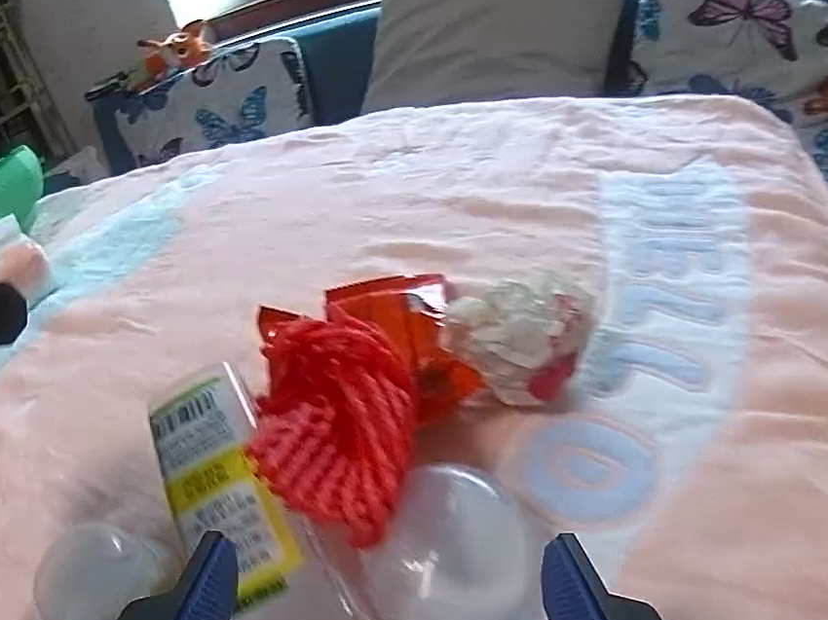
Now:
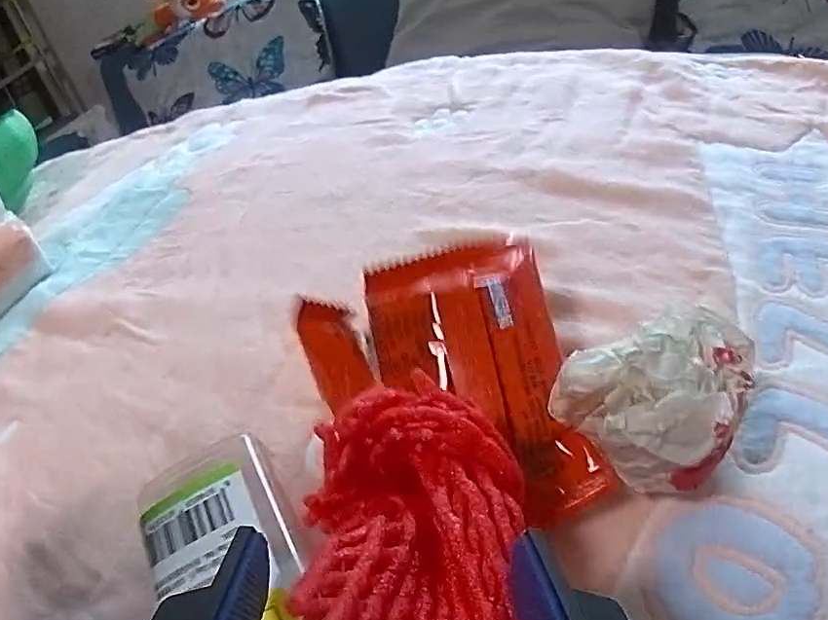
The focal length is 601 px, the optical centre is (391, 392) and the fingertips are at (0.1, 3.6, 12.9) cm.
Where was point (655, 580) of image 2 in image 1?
[524, 469]
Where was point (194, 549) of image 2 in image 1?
[188, 426]
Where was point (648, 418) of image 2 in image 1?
[497, 332]
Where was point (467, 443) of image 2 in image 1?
[369, 352]
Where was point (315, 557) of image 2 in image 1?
[264, 430]
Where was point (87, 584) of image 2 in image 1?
[96, 503]
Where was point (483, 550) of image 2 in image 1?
[381, 422]
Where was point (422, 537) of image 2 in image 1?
[339, 419]
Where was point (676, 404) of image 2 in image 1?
[518, 324]
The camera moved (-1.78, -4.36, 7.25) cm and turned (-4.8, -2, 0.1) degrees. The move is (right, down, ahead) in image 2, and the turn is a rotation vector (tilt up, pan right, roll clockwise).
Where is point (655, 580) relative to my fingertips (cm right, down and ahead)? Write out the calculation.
Same point in image 1: (524, 469)
Lens distortion: too large to triangulate
Depth by eye: about 15.4 cm
Right of the camera: about 7.6 cm
Down from the camera: about 5.4 cm
Offset = (right, down, depth) - fingertips = (7.6, 5.4, 15.4) - (0.1, 3.6, 12.9) = (7.5, 1.8, 2.5) cm
Between the fingers? no
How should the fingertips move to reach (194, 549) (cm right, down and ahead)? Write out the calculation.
Same point in image 1: (188, 426)
Lens distortion: small
Corrected for the turn = (188, 426) rotated by (4.8, 2, -0.1) degrees = (211, 376)
Shift in y = 376 - 549 = -173 px
Pixels from centre = 376 - 392 = -16 px
Depth = (focal length * move down - pixels from centre * move ahead) / shift = (601 * (-4.36) - (-16) * 7.25) / (-173) = (-2620.36 - (-116)) / (-173) = -2504.36 / (-173) = 14.5 cm
Right of the camera: about -5.1 cm
Down from the camera: about 4.1 cm
Offset = (right, down, depth) - fingertips = (-5.1, 4.1, 14.5) - (0.1, 3.6, 12.9) = (-5.2, 0.5, 1.6) cm
Between the fingers? no
